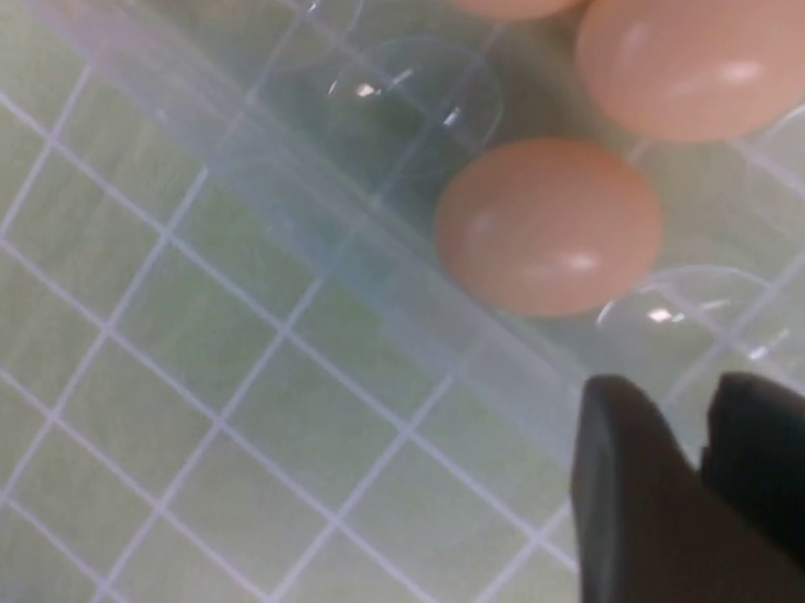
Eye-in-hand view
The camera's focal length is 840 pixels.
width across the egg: 5.2 cm
